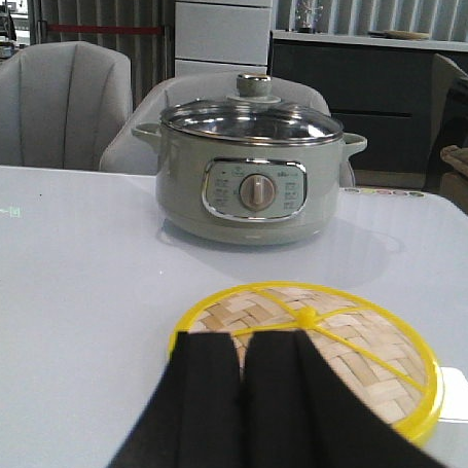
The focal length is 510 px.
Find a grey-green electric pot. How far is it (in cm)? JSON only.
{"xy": [250, 172], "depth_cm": 56.4}
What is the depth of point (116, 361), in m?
0.415
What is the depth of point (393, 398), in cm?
35.9
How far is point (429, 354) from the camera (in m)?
0.422
